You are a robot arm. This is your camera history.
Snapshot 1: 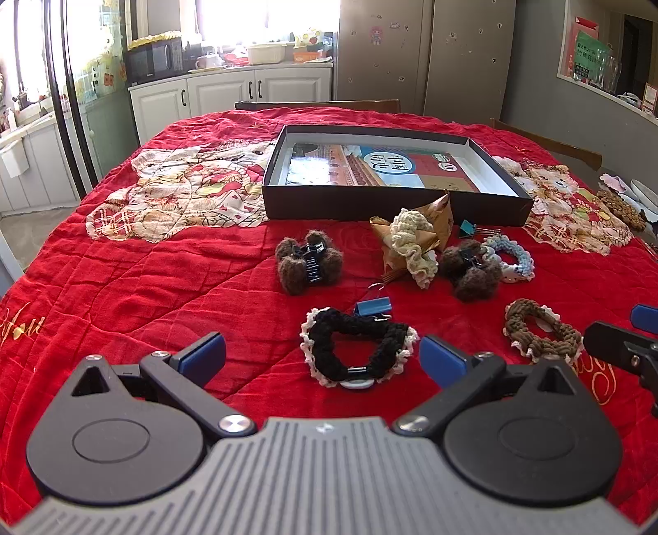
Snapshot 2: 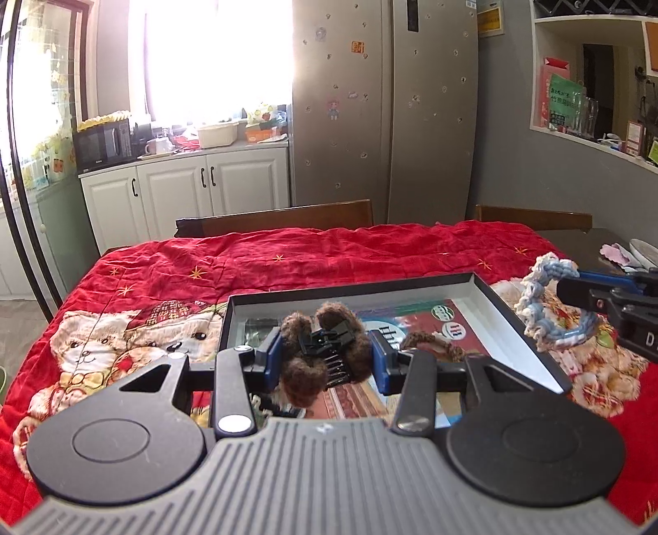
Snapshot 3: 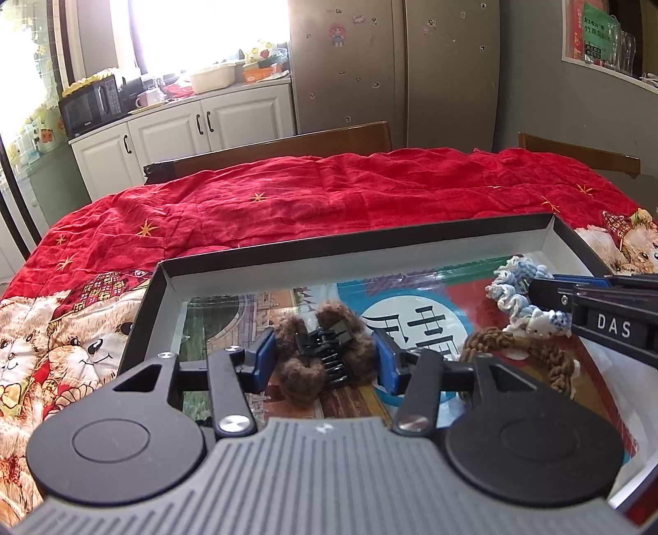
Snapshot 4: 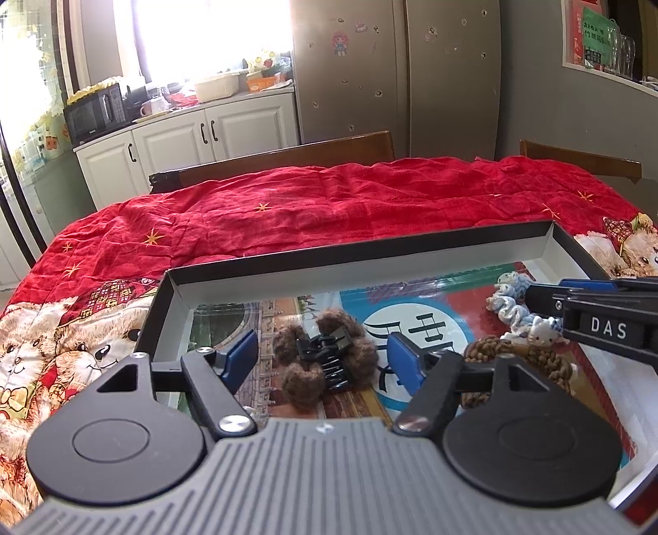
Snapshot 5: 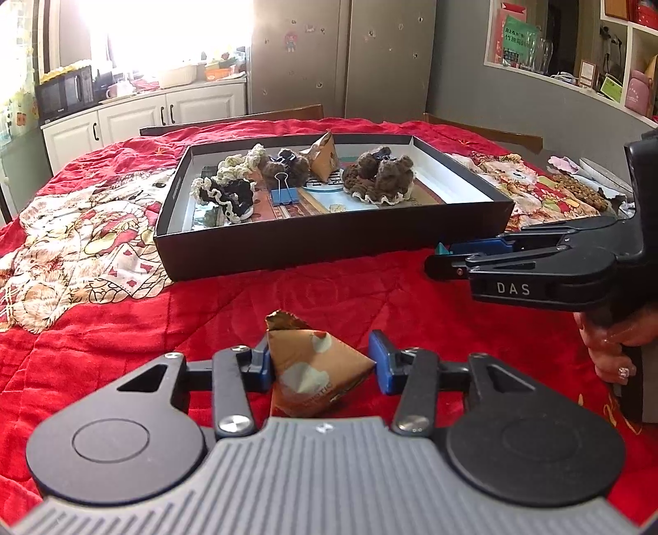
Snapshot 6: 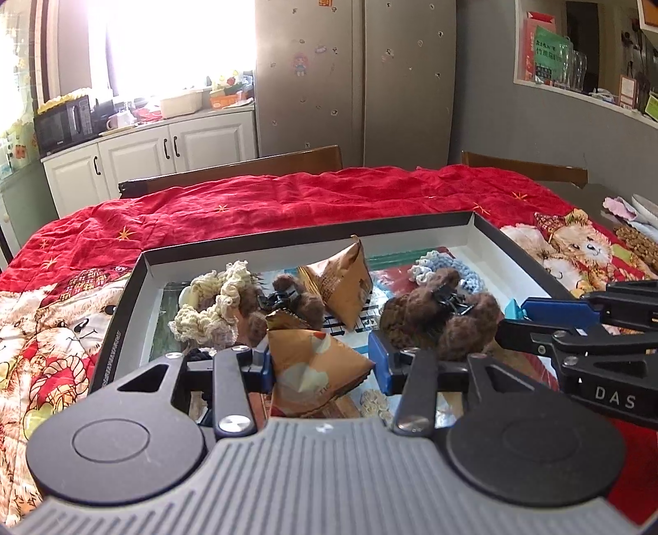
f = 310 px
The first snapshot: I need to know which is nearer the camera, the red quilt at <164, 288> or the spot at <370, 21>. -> The red quilt at <164, 288>
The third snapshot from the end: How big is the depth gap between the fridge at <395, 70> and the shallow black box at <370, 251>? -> 81.1 cm
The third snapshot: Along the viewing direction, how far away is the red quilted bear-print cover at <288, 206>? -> 30.7 cm
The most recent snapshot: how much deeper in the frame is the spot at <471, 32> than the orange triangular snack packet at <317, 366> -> 90.4 cm
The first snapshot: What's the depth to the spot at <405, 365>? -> 19.6 cm
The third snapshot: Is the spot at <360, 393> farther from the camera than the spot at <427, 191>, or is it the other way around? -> The spot at <427, 191>
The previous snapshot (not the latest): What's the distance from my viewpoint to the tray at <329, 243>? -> 22.8 cm
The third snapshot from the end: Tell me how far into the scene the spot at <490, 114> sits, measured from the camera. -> 114.5 cm
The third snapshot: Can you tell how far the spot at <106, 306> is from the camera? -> 21.6 cm
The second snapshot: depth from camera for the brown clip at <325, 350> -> 13.5 cm
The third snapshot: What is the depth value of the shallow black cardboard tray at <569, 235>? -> 19.4 cm
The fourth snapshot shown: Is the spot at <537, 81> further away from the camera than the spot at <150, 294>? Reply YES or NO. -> YES
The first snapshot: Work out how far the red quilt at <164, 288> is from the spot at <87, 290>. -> 9.7 cm
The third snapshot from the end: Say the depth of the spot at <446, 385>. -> 7.6 cm
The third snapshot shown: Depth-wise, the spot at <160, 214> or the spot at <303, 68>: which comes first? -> The spot at <160, 214>
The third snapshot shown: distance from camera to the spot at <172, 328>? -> 18.5 cm
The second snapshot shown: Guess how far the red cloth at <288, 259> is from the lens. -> 48.4 cm
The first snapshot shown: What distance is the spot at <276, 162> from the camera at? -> 38.8 cm
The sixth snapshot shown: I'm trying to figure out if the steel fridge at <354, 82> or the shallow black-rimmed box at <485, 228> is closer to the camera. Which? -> The shallow black-rimmed box
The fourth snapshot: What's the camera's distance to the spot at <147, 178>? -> 150.8 cm
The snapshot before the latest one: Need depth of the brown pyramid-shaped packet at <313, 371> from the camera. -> 12.3 cm
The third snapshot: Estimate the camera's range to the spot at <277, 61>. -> 137.6 cm
